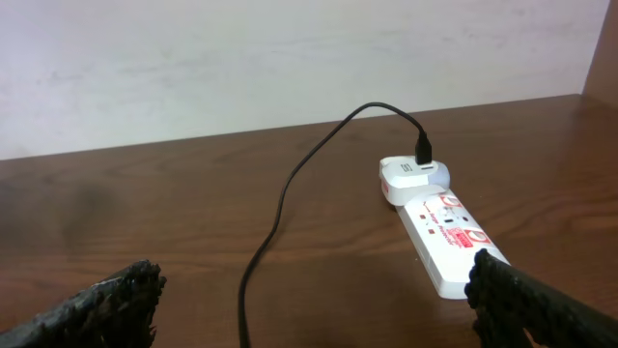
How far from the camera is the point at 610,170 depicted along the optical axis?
1.302 feet

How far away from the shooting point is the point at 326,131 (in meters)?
0.582

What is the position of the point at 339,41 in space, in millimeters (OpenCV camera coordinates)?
(58, -229, 545)

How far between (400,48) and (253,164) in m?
0.332

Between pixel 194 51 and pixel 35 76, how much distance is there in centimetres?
28.5

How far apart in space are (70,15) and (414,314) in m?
0.645

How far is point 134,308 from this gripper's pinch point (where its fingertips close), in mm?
46

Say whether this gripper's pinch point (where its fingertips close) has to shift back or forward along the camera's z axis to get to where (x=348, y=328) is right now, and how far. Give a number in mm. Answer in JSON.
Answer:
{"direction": "forward", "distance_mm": 159}

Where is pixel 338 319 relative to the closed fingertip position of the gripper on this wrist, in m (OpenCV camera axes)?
(0.027, 0.088, 0.167)

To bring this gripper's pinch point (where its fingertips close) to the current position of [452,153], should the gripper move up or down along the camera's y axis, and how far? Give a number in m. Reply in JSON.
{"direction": "up", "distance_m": 0.064}

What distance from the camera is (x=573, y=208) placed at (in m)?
0.346

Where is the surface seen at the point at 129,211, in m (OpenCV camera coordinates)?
(-0.245, 0.054, 0.433)

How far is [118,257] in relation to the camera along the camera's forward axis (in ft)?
1.165

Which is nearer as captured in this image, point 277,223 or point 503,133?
point 277,223

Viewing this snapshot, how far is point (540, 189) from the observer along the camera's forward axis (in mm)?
379

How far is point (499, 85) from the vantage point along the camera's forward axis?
0.603 metres

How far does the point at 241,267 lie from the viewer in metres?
0.323

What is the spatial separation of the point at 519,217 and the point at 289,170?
298 mm

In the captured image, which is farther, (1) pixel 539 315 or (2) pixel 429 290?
(2) pixel 429 290

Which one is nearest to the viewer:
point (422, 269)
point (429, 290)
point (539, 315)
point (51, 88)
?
point (539, 315)

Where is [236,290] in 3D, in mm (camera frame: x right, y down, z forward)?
(-67, 112, 299)

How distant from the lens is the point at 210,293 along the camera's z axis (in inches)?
11.75

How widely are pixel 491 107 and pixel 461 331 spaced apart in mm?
500

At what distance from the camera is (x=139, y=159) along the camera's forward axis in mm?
569

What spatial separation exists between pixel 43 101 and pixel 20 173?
140 mm

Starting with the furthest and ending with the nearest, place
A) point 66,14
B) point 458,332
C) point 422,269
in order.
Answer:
point 66,14
point 422,269
point 458,332

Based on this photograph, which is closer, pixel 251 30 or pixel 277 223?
pixel 277 223
